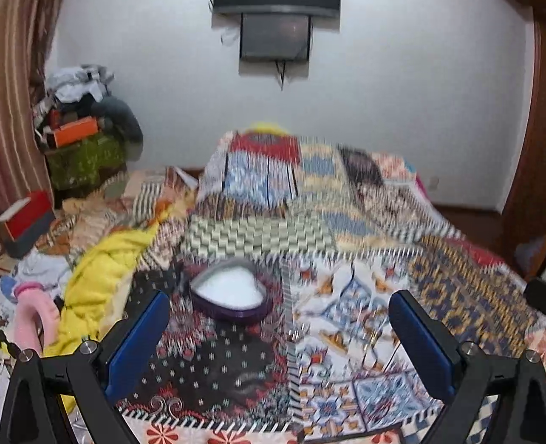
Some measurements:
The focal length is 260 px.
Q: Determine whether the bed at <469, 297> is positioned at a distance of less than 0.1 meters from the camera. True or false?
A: false
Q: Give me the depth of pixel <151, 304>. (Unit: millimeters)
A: 95 millimeters
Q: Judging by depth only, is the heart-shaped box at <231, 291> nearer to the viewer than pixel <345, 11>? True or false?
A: true
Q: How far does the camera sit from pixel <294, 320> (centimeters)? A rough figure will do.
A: 32 centimeters
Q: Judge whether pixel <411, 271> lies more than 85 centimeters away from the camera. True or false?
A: false
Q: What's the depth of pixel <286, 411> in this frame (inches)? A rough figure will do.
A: 8 inches
